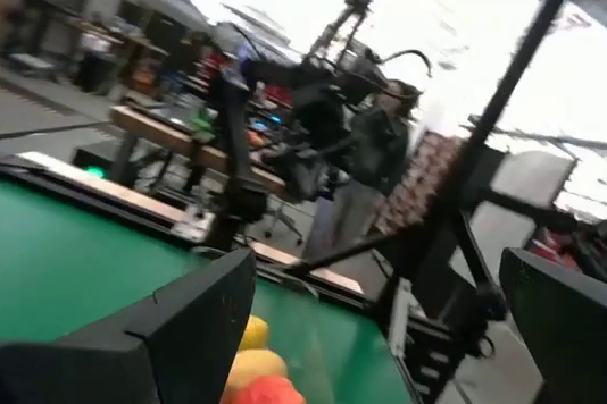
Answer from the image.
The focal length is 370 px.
Prompt: How does the arm need to move the fingertips, in the gripper frame, to reach the pale yellow fruit at (254,341) (cm)? Positive means right and down and forward.
Response: [-13.0, 26.3, 27.4]

